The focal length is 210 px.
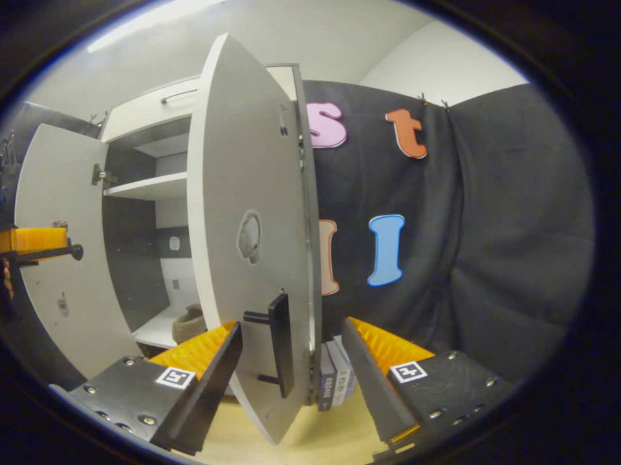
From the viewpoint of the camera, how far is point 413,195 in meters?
0.735

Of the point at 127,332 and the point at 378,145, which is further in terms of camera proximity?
the point at 378,145

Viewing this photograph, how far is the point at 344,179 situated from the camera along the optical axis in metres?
0.705

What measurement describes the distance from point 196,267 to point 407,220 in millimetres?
770

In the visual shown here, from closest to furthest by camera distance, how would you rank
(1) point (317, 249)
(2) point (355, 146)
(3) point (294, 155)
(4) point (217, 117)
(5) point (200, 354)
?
(5) point (200, 354) → (4) point (217, 117) → (3) point (294, 155) → (1) point (317, 249) → (2) point (355, 146)

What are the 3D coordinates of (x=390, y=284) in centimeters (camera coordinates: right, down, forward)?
(32.2, 23.0, 76.0)

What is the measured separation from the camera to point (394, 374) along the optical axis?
0.213 feet

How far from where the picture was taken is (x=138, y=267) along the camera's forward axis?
46.8 centimetres

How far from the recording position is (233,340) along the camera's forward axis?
0.110 metres

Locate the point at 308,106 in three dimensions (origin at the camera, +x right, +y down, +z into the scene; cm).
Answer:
(0.7, -56.4, 68.1)

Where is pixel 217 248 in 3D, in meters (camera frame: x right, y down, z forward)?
(-0.063, 0.012, 0.132)

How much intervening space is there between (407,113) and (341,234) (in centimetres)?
71.8

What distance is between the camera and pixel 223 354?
0.087 m

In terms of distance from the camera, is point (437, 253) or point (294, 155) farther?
point (437, 253)

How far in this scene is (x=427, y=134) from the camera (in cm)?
73.4

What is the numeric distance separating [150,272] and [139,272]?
6.0cm

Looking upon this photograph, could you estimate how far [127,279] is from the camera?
0.404 m

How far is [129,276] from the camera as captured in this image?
1.360 ft

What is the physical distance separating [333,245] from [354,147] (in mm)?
420

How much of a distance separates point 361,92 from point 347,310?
42.50 inches

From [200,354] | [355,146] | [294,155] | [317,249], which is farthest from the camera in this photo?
[355,146]

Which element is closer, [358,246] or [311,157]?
[311,157]

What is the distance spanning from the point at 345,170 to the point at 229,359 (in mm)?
717
